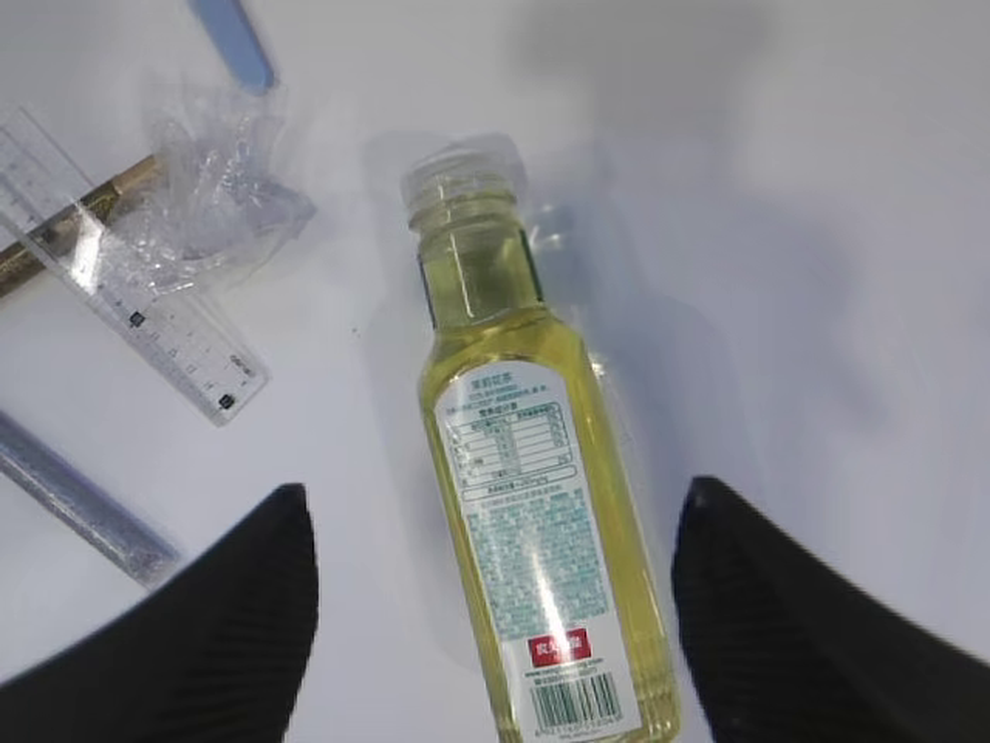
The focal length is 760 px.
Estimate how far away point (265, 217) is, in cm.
31.5
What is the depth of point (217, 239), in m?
0.316
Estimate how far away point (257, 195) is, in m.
0.316
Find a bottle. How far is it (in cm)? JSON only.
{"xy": [548, 542], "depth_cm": 23.2}
